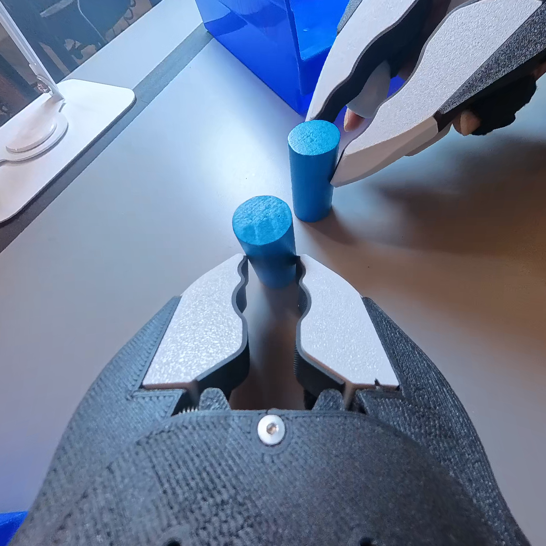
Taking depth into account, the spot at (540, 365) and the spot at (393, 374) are 122 mm apart.
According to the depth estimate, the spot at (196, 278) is 174 mm from the camera.
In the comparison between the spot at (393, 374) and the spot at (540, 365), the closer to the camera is the spot at (393, 374).
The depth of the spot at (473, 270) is 146 mm.
